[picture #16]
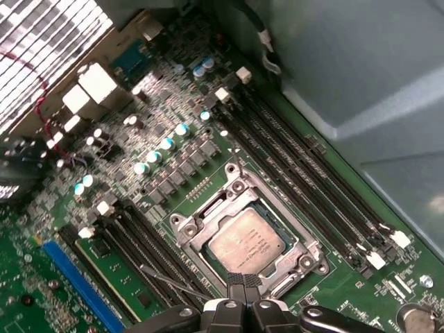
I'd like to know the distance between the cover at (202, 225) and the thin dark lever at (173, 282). Looks like 46 millimetres.
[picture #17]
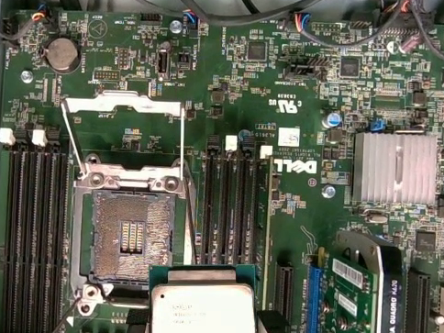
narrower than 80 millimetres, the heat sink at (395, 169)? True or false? true
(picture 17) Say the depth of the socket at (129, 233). Its depth is about 228 millimetres.
